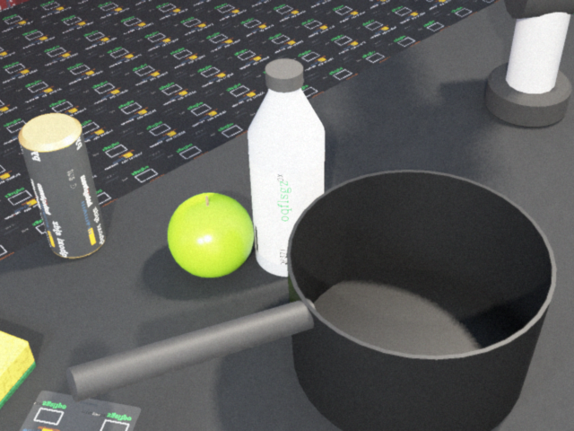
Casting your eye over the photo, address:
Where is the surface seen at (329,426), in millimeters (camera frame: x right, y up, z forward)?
(33, -163, 638)

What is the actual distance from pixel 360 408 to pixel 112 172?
1.91 metres

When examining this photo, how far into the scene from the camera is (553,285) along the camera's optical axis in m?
0.59

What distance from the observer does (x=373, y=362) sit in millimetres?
557

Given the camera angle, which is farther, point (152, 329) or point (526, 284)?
point (152, 329)

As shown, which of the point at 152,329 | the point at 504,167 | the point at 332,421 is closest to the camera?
the point at 332,421

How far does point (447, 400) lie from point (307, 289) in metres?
0.17

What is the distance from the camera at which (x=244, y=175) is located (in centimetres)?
87.1

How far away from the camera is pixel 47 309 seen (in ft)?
2.41

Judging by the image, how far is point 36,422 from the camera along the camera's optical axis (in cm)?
64.6

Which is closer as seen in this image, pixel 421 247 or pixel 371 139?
pixel 421 247

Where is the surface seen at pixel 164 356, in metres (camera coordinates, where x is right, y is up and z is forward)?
(-0.078, -0.090, 0.525)

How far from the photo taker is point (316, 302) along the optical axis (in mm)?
729

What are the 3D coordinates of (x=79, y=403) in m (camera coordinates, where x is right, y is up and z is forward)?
(-0.165, -0.150, 0.658)

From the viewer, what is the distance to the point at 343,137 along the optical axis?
0.92 metres

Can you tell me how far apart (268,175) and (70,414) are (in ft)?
0.81

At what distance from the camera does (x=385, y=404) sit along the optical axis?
23.00 inches

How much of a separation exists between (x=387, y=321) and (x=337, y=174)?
0.688 ft

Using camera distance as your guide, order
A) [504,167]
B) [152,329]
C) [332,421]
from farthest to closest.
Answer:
1. [504,167]
2. [152,329]
3. [332,421]

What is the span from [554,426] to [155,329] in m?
0.34

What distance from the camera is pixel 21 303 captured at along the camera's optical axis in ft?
2.43

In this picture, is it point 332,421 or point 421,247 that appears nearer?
point 332,421

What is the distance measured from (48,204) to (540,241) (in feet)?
1.38
